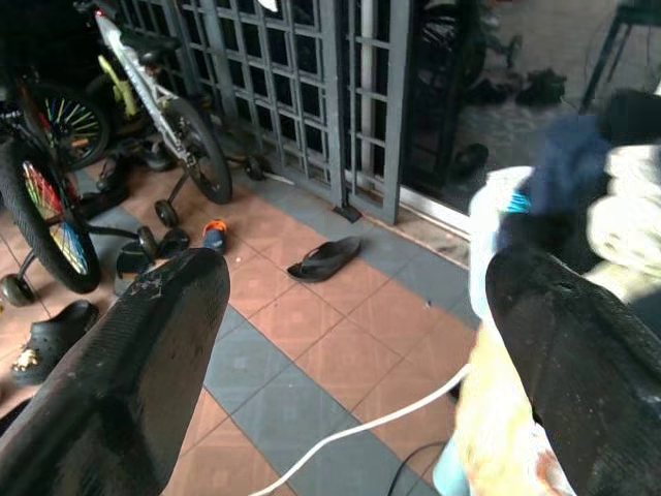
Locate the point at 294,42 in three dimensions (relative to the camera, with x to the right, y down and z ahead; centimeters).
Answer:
(-11.0, -57.2, 117.6)

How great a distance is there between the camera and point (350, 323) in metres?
1.089

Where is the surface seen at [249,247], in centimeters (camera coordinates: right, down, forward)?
(-26.1, -0.1, 130.1)

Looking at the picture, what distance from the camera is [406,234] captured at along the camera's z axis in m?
1.312

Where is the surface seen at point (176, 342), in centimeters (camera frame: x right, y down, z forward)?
(-2.7, 1.6, 7.1)

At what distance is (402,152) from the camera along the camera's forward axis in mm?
1191

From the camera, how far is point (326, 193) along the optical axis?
1421 mm

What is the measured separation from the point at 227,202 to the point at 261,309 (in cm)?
47.1

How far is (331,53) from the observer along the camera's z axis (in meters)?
1.105

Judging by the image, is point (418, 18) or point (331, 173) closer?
point (418, 18)

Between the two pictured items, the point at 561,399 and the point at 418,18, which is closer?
the point at 561,399

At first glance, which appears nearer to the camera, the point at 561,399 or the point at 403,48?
the point at 561,399

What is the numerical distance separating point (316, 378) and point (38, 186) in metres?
0.889

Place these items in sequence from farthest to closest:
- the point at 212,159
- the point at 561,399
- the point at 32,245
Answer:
1. the point at 212,159
2. the point at 32,245
3. the point at 561,399

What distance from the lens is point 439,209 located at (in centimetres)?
133.1

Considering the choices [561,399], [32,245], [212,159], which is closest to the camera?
[561,399]

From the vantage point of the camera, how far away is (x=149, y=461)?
6.5 centimetres

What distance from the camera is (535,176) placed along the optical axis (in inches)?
13.01

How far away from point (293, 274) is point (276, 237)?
6.51 inches

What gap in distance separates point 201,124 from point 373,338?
80.9 centimetres

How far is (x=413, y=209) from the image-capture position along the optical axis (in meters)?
1.381

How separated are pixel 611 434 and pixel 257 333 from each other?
1051mm

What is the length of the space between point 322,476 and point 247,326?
408 mm
